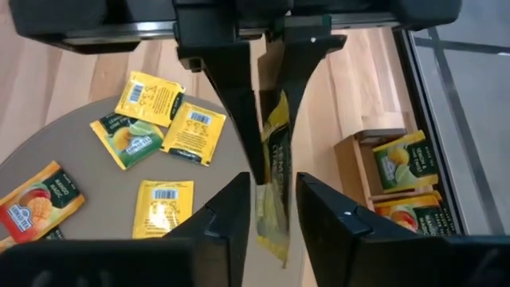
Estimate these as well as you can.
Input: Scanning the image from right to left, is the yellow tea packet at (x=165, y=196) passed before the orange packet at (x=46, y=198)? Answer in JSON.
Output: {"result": "yes"}
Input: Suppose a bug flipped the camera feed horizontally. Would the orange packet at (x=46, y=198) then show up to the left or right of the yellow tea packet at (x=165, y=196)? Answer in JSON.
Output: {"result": "right"}
